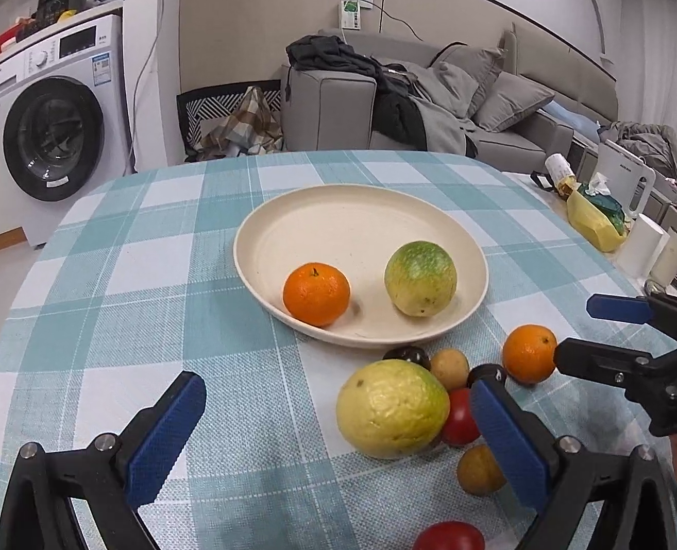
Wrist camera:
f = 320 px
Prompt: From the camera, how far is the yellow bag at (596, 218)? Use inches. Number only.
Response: 23.0

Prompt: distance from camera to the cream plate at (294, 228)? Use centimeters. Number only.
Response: 31.9

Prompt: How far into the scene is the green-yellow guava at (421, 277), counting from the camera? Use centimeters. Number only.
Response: 21.8

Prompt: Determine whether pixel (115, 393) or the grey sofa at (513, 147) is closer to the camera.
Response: pixel (115, 393)

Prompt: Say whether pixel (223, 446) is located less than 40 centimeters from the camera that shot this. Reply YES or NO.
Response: YES

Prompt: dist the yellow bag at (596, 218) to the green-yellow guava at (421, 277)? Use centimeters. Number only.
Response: 70.3

